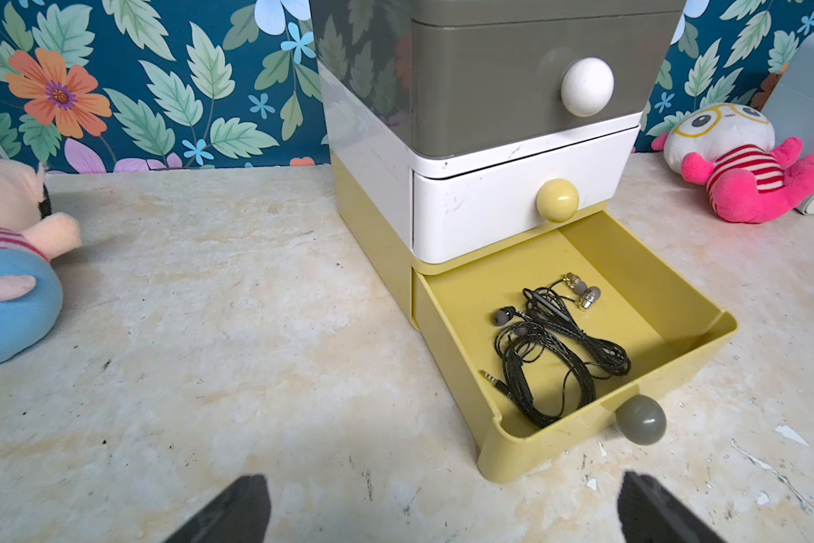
Question: Approach-axis distance from fingertips to the white drawer seen at (474,209), please. (Unit: mm)
Answer: ~176 mm

Question: how much left or right till im lined up with the bottom drawer seen at (654,314)
(Unit: mm)
Answer: right by 175 mm

Question: Is the white drawer seen at (474,209) located on the left relative to the gripper in this image? True or false?
Answer: false

Question: Estimate the distance between the camera and the bottom drawer seen at (654,314). (Unit: mm)
Answer: ~325 mm

Question: Vertical offset of the white drawer seen at (474,209) w.r.t. gripper axis, end-effector frame. (Unit: mm)
Answer: up by 15 mm

